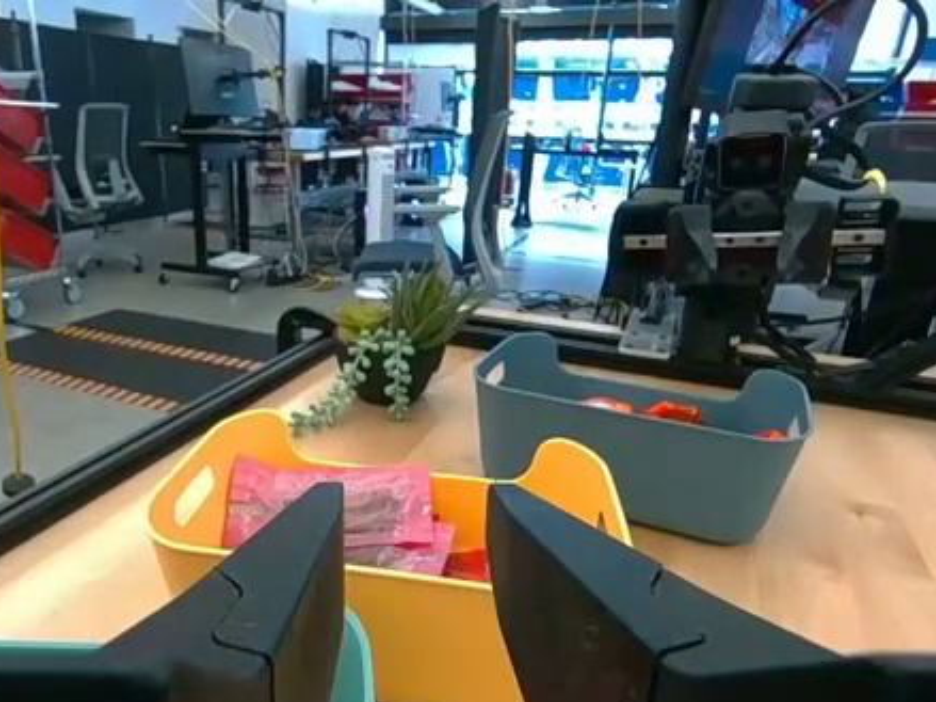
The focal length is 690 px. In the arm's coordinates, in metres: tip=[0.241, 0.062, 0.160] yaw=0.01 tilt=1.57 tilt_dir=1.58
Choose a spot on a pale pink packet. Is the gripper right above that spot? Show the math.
Pale pink packet: at (391, 519)
Spot straight below the gripper: below the image
Error right in the image ≈ 0.004 m
Error up in the image ≈ 0.221 m
Image right, in the arm's axes = (cos(yaw), sin(yaw)) = (cos(0.01), sin(0.01)) = (1.000, 0.010)
Image up, in the arm's axes = (-sin(yaw), cos(yaw)) = (-0.010, 1.000)
Move = error right × image right + error up × image up = 0.004 × (1.000, 0.010) + 0.221 × (-0.010, 1.000) = (0.002, 0.221) m
Goal = tip + move = (0.241, 0.062) + (0.002, 0.221) = (0.243, 0.283) m
Distance to move = √(0.002² + 0.221²) = 0.221 m
Lined up (within 0.02 m)? 0.221 ≥ 0.02, so no
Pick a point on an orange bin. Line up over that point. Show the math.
Orange bin: at (429, 617)
Spot straight below the gripper: below the image
Error right in the image ≈ 0.014 m
Error up in the image ≈ 0.115 m
Image right, in the arm's axes = (cos(yaw), sin(yaw)) = (cos(0.01), sin(0.01)) = (1.000, 0.010)
Image up, in the arm's axes = (-sin(yaw), cos(yaw)) = (-0.010, 1.000)
Move = error right × image right + error up × image up = 0.014 × (1.000, 0.010) + 0.115 × (-0.010, 1.000) = (0.013, 0.115) m
Goal = tip + move = (0.241, 0.062) + (0.013, 0.115) = (0.254, 0.177) m
Distance to move = √(0.013² + 0.115²) = 0.116 m
Lined up before moving (within 0.02 m)? 0.116 ≥ 0.02, so no
